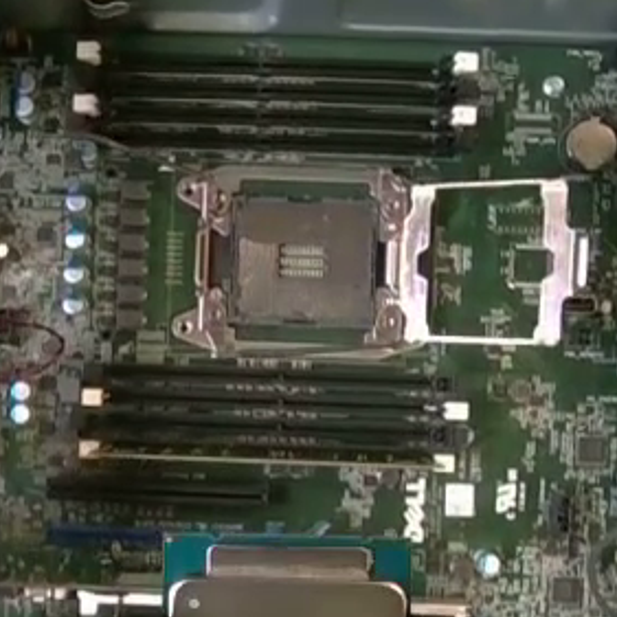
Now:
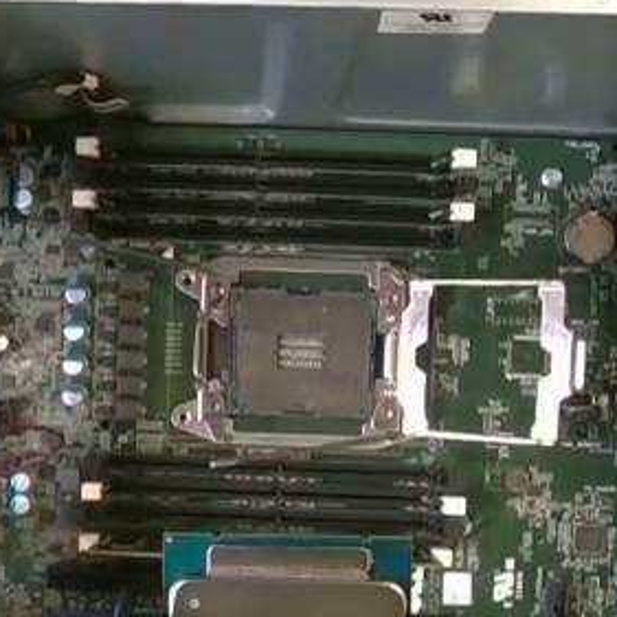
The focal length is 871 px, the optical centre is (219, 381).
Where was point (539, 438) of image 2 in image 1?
[541, 338]
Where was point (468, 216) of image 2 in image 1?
[470, 120]
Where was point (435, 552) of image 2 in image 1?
[438, 457]
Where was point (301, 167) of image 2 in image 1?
[303, 75]
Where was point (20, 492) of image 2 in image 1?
[21, 402]
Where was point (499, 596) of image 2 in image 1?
[502, 507]
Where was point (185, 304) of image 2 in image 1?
[186, 213]
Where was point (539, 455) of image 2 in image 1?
[541, 363]
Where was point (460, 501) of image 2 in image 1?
[462, 407]
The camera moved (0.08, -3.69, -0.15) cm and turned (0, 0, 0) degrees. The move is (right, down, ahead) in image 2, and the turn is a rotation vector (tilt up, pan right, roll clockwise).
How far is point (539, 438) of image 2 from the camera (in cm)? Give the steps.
In image 1: (541, 338)
Lens distortion: small
With the camera's turn undone = (541, 338) rotated by (0, 0, 0) degrees = (541, 338)
Shift in y = 338 - 438 = -100 px
Pixels from centre = 338 - 381 = -43 px
Depth = (focal length * move down - pixels from centre * move ahead) / shift = (871 * (-3.69) - (-43) * (-0.15)) / (-100) = (-3213.99 - 6.45) / (-100) = -3220.44 / (-100) = 32.2 cm
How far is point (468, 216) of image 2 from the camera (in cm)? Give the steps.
In image 1: (470, 120)
Lens distortion: small
With the camera's turn undone = (470, 120) rotated by (0, 0, 0) degrees = (470, 120)
Shift in y = 120 - 216 = -96 px
Pixels from centre = 120 - 381 = -261 px
Depth = (focal length * move down - pixels from centre * move ahead) / shift = (871 * (-3.69) - (-261) * (-0.15)) / (-96) = (-3213.99 - 39.15) / (-96) = -3253.14 / (-96) = 33.9 cm
